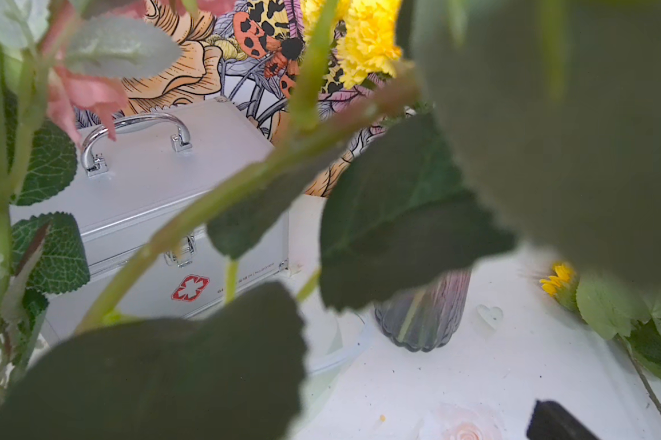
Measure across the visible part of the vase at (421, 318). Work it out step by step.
Physical size ≈ 9.9 cm
Endpoints: (384, 334), (465, 300)
Size in the image = sqrt((465 - 384)^2 + (334 - 300)^2) = 88 px
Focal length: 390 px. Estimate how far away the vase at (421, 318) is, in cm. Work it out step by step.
Depth = focal length * physical size / size in the image = 390 * 9.9 / 88 = 43.9 cm
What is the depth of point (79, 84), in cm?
10.7
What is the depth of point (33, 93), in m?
0.101
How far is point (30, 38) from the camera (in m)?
0.092
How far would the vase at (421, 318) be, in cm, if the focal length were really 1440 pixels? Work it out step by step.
Depth = focal length * physical size / size in the image = 1440 * 9.9 / 88 = 162.0 cm
